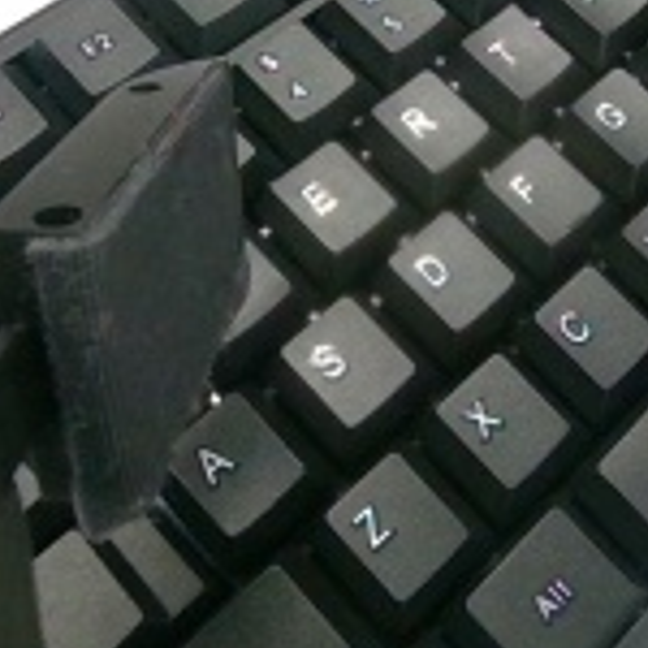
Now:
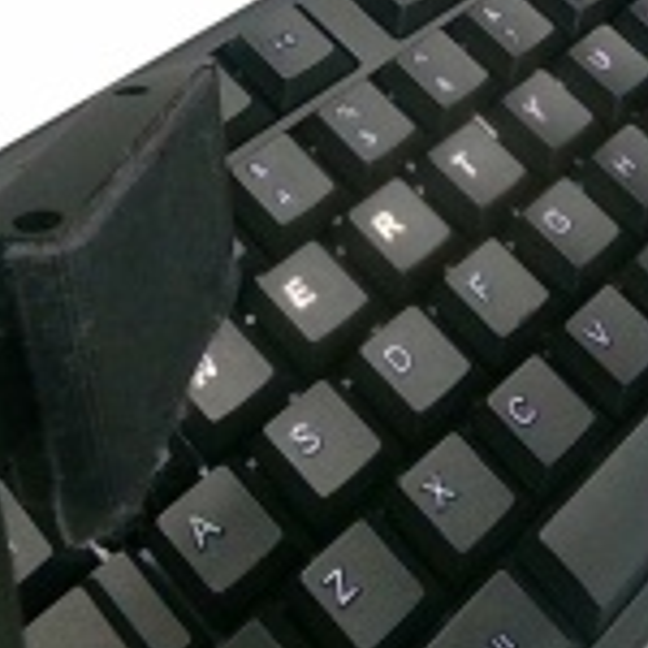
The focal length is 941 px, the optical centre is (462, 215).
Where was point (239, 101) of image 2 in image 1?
out of view
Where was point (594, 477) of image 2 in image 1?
out of view
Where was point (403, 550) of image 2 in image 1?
[443, 485]
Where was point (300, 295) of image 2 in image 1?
[319, 202]
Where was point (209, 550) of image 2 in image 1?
[222, 488]
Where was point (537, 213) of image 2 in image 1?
[588, 107]
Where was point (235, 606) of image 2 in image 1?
[252, 550]
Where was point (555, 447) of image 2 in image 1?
[613, 369]
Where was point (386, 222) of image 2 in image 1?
[416, 118]
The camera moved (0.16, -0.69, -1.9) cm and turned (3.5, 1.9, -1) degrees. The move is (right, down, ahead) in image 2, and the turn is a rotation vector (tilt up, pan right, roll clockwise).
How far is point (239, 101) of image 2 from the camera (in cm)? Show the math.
In image 1: out of view, so can't triangulate
Depth by eye ~ 16.3 cm
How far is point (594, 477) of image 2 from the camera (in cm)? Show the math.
In image 1: out of view, so can't triangulate
Depth by eye ~ 14.4 cm
